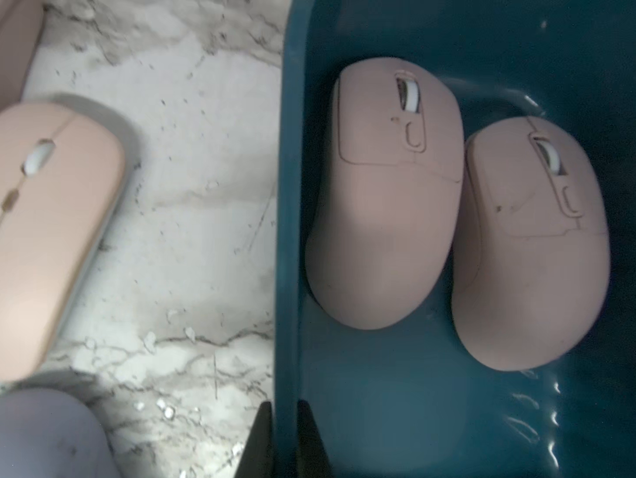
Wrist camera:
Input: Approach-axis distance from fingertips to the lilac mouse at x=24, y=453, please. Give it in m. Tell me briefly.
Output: The lilac mouse at x=24, y=453: 0.010 meters.
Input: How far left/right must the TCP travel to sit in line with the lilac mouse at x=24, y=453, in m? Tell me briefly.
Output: From here, 0.109 meters to the left.
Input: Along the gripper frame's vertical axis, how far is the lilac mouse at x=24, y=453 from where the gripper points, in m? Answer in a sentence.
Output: The gripper should go 0.034 meters down.
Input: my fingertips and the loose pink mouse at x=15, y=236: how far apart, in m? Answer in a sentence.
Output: I estimate 0.122 meters.
